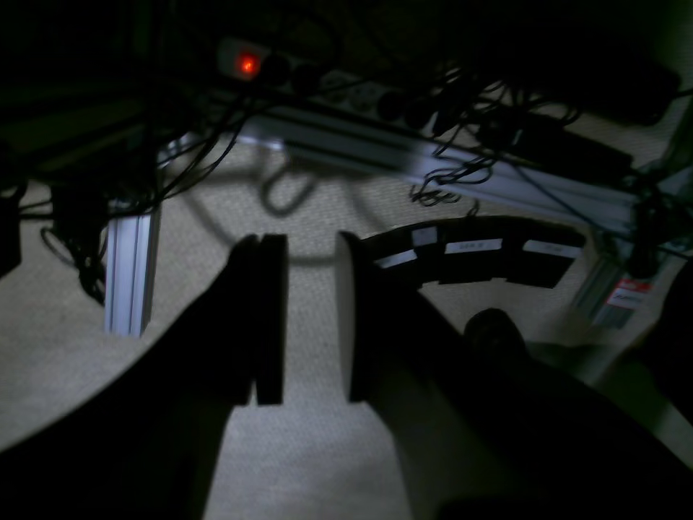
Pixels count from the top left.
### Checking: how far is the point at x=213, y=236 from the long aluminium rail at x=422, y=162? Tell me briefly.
That's roughly 35.8 cm.

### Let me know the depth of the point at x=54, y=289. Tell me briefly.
The depth is 68.2 cm.

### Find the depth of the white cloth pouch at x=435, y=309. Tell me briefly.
This image doesn't seem to have a white cloth pouch in it.

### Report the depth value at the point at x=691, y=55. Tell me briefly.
Roughly 62.4 cm from the viewpoint.

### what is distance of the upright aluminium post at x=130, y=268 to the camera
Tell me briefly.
60.2 cm from the camera.

